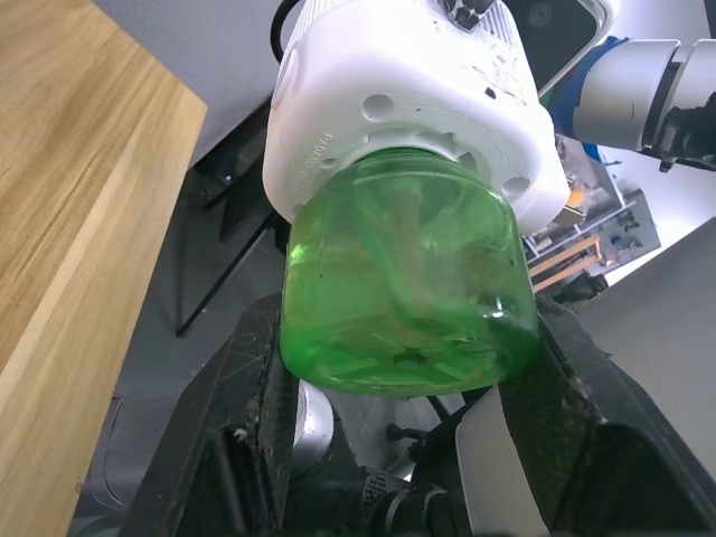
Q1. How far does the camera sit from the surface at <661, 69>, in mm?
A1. 241 mm.

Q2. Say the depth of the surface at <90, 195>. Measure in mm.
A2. 325 mm.

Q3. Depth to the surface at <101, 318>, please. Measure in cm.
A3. 27.4 cm.

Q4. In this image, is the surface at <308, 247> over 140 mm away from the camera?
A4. No.

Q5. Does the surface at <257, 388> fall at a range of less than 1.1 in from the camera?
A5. No.

